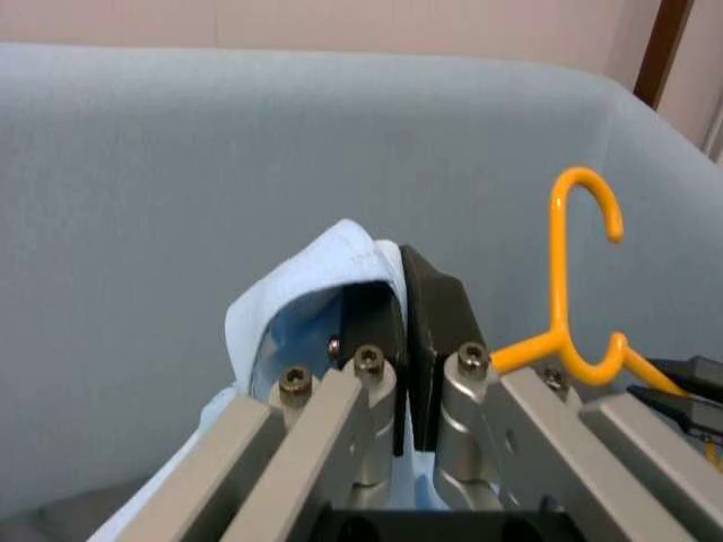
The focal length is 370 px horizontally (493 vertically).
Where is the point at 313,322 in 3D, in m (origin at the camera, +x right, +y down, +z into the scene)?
(-0.016, 0.013, 0.131)

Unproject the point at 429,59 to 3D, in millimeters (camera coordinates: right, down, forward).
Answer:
(96, -218, 493)

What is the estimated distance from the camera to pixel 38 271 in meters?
0.374

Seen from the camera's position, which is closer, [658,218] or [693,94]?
[658,218]

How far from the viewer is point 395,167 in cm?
48.3

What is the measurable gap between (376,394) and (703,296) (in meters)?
0.613

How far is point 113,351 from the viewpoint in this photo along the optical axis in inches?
16.77

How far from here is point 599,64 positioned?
0.690 meters

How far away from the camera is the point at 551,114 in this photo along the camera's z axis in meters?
0.549

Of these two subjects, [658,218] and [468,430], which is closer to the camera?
[468,430]

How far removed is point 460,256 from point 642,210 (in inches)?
11.13

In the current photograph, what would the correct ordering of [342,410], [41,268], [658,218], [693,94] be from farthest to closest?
[693,94], [658,218], [41,268], [342,410]

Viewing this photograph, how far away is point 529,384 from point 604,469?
19mm

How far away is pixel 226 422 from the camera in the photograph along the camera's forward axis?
0.238ft

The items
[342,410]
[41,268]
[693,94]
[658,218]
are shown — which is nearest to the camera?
[342,410]

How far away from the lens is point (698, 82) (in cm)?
78.7

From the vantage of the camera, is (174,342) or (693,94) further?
(693,94)

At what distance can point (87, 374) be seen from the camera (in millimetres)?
423

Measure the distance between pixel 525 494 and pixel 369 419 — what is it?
3.4cm

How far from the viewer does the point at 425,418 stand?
0.331 ft

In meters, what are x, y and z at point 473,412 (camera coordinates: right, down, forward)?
(0.028, 0.025, 0.087)

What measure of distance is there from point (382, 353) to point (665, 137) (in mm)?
663

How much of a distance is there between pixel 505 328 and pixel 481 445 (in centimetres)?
61.4
